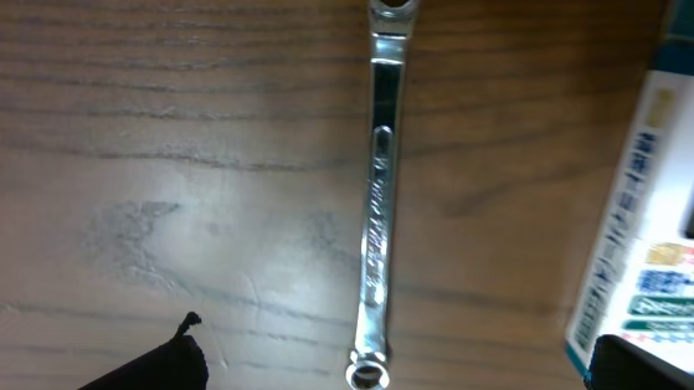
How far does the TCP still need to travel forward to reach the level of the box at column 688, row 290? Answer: Only counting the approach direction, the box at column 688, row 290 is forward of the fingertip plane by 0.053 meters.
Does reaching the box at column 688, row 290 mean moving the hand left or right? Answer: To center on the box at column 688, row 290, the arm must translate right.
